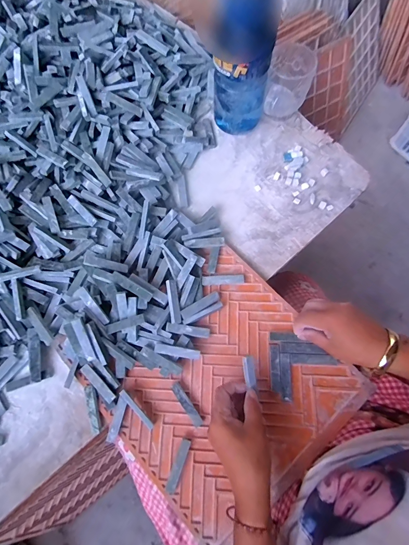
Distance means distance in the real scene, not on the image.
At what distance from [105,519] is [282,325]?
0.68m

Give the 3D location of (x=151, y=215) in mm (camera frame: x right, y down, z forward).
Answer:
(-86, -93, 497)

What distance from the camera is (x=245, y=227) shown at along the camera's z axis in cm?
50.0

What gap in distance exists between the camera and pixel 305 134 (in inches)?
21.61

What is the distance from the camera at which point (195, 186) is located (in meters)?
0.52

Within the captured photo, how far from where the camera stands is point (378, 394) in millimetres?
423

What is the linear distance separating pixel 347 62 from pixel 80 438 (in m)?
1.10

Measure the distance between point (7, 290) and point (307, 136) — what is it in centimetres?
55.3

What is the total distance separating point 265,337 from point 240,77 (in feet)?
1.23

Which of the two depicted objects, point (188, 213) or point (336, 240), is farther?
point (336, 240)

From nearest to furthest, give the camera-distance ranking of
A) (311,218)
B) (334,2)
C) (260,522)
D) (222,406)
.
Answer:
(260,522) → (222,406) → (311,218) → (334,2)

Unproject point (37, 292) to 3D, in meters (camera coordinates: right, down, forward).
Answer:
(-0.250, 0.029, 0.455)

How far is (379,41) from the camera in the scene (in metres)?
1.04

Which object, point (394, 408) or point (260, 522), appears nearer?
point (260, 522)

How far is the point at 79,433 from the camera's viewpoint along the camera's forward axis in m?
0.41

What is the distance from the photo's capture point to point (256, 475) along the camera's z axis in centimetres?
31.5

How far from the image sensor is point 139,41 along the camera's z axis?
0.53m

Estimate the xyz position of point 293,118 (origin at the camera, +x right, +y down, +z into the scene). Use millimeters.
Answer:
(160, -277, 554)

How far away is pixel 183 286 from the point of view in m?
0.46

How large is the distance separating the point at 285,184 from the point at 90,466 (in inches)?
24.84

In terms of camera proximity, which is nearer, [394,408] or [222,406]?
[222,406]

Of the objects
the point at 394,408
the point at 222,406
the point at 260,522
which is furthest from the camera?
the point at 394,408

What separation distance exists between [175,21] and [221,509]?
85.6 centimetres
